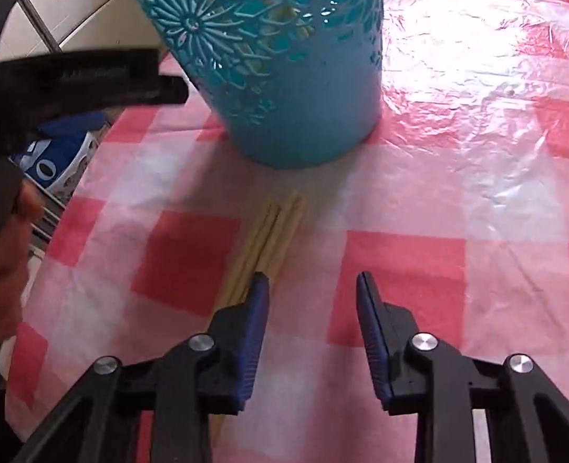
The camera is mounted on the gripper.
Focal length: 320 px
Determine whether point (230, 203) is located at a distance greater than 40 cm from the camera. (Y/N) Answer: N
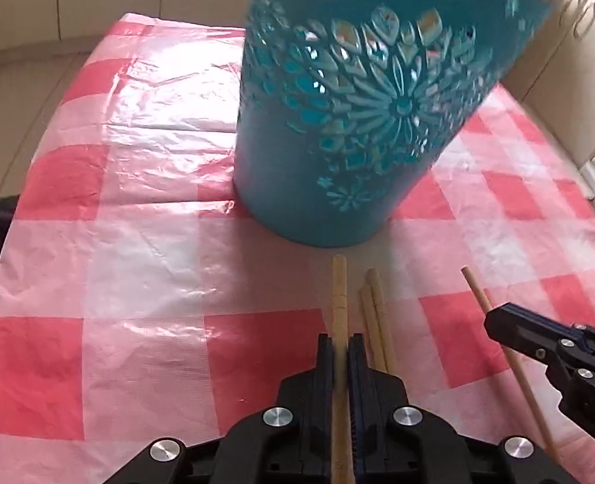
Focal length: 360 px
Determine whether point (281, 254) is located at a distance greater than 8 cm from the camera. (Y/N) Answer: Y
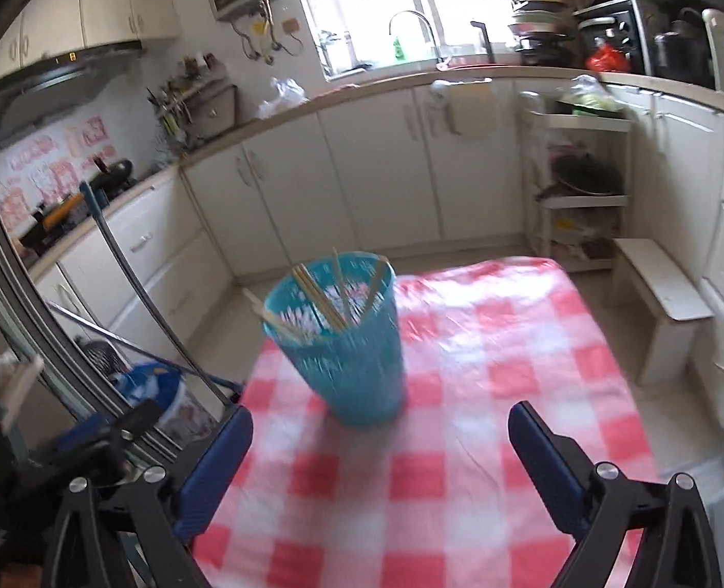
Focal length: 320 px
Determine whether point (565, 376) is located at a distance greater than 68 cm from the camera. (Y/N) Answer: N
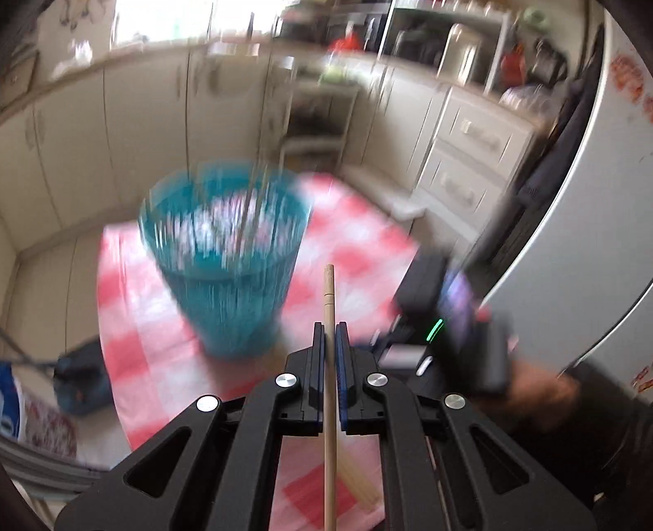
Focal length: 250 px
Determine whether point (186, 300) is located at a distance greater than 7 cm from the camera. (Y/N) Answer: Y
